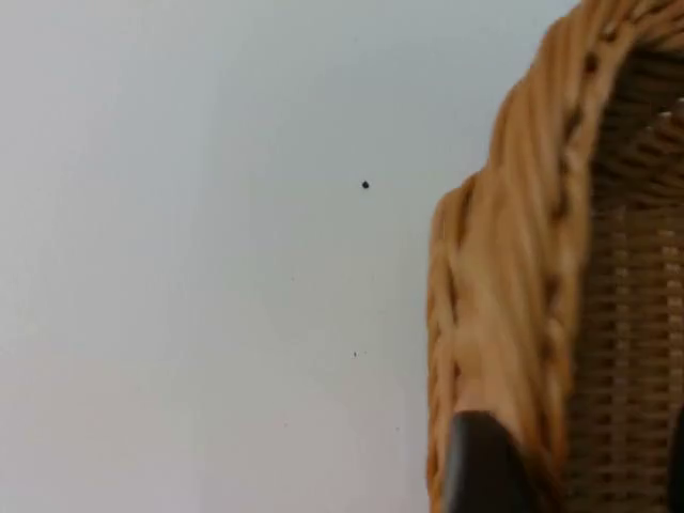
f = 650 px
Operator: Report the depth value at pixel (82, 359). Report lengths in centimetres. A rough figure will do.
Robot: Approx. 18 centimetres.
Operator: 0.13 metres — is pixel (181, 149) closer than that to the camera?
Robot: No.
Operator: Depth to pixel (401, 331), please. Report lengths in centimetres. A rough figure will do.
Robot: Approx. 21 centimetres.
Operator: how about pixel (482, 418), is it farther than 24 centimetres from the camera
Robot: No.
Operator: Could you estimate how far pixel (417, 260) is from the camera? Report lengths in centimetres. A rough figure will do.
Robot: Approx. 21 centimetres.
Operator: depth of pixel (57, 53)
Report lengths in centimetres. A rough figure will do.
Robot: Approx. 19 centimetres.
